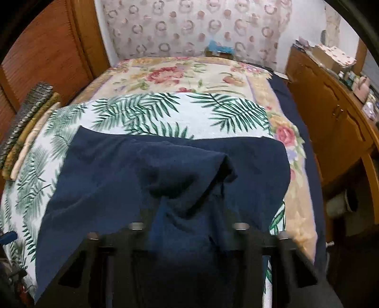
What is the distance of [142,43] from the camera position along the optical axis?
136.6cm

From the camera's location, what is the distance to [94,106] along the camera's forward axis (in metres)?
0.198

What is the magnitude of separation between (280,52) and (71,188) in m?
2.029

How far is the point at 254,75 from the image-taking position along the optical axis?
0.817 meters

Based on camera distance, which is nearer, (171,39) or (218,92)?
(218,92)

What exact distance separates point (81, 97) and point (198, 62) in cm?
84.3

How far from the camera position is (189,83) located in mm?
728

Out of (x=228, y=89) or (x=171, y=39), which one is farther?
(x=171, y=39)

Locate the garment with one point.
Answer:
(165, 171)

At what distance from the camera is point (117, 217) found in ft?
0.369

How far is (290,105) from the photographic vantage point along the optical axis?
63.1 cm

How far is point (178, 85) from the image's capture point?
28.26 inches

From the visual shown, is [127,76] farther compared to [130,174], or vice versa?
[127,76]

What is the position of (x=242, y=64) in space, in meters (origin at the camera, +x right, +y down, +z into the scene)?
(0.419, -0.755, 0.905)

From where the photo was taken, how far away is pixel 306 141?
487 mm

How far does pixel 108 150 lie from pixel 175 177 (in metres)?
0.087

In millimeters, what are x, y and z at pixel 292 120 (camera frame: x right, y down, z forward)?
(498, -205, 559)

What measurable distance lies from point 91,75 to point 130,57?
3.048ft
